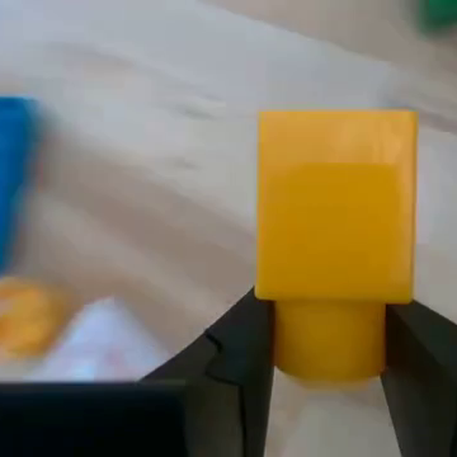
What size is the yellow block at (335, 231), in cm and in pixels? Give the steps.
True size ≈ 5.6 cm
Opposite edges: (334, 383), (337, 111)
Size in pixels = √((337 - 334)² + (383 - 111)²) = 272 px
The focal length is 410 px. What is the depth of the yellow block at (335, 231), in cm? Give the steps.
Depth = focal length × true size / size in pixels = 410 × 5.6 / 272 = 8.4 cm
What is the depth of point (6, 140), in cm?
21.6
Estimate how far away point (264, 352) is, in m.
0.08
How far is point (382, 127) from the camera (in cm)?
7.9
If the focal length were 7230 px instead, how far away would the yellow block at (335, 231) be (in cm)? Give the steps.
Depth = focal length × true size / size in pixels = 7230 × 5.6 / 272 = 148.9 cm
